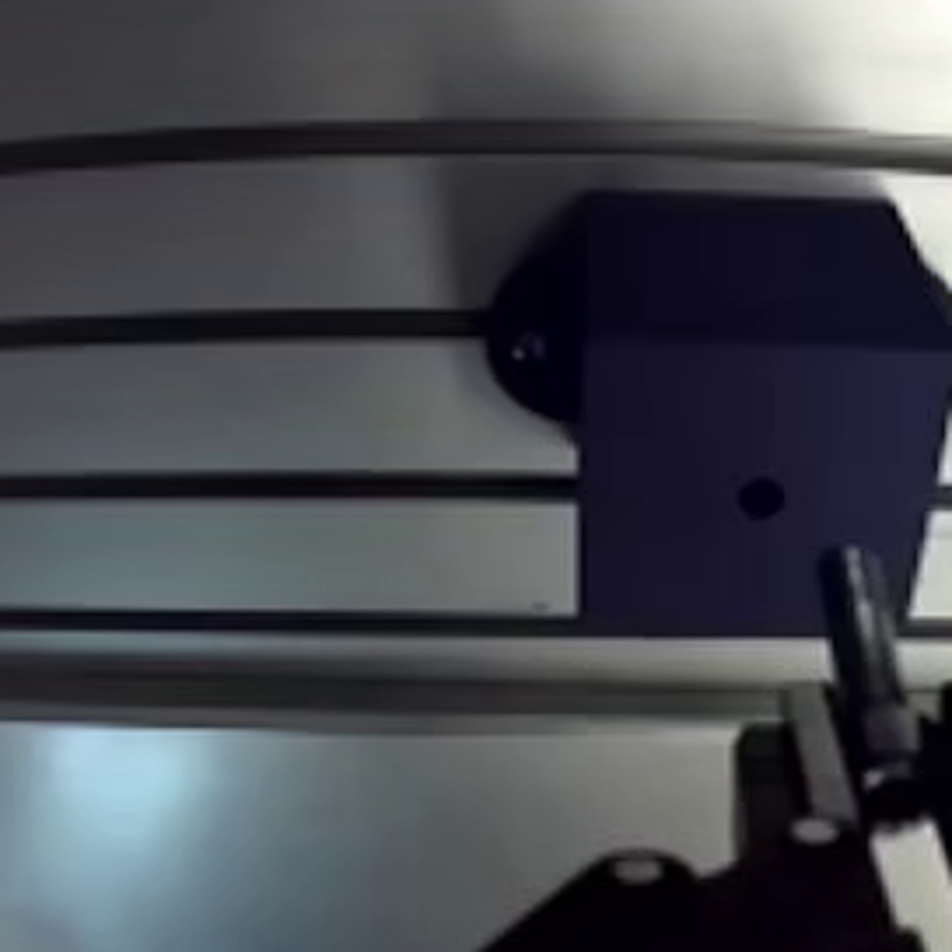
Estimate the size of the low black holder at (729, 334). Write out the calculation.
True size ≈ 9.9 cm
Edge pixels: (726, 197), (726, 635)
Size in the image = 635 - 197 = 438 px
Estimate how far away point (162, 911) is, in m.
0.463
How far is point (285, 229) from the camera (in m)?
0.304
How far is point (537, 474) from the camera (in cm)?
36.3
